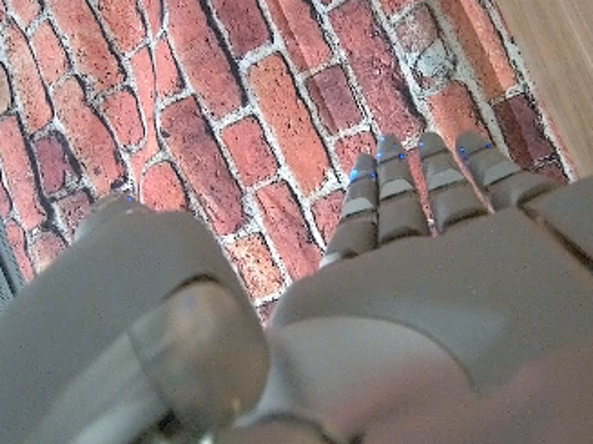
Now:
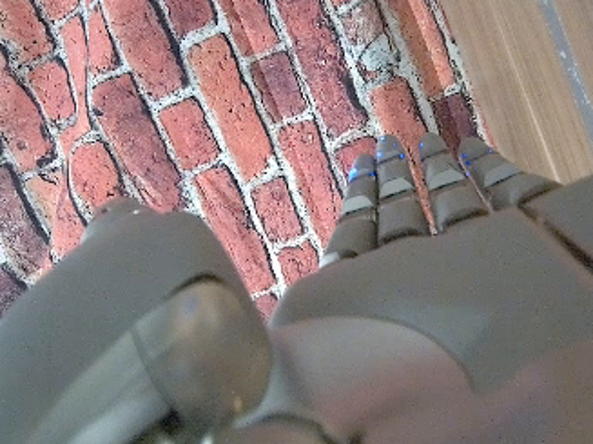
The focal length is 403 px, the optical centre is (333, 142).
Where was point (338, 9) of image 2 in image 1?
[390, 19]
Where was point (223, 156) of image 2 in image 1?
[282, 171]
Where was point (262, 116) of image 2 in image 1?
[318, 130]
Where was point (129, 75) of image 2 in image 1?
[193, 97]
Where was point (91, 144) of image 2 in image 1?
[160, 164]
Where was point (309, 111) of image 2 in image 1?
[365, 122]
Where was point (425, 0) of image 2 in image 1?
[479, 2]
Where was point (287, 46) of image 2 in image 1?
[341, 59]
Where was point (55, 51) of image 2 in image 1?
[125, 81]
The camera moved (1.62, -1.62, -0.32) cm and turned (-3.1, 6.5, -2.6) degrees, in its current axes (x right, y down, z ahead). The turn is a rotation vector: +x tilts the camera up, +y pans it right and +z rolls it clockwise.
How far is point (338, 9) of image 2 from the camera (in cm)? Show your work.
Match in image 1: (390, 19)
Lens distortion: small, but non-square pixels can throw off triangulation
Depth by eye ~ 53.9 cm
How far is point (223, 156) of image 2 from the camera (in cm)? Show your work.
Match in image 1: (282, 171)
Lens distortion: small
Without the rotation = (282, 171) rotated by (3.1, -6.5, 2.6) degrees = (234, 146)
Shift in x = 234 - 223 = 11 px
Pixels from centre = 234 - 333 = -99 px
Depth = (focal length * move right - pixels from centre * move ahead) / shift = (403 * 1.62 - (-99) * (-0.32)) / 11 = (652.86 - 31.68) / 11 = 621.18 / 11 = 56.5 cm
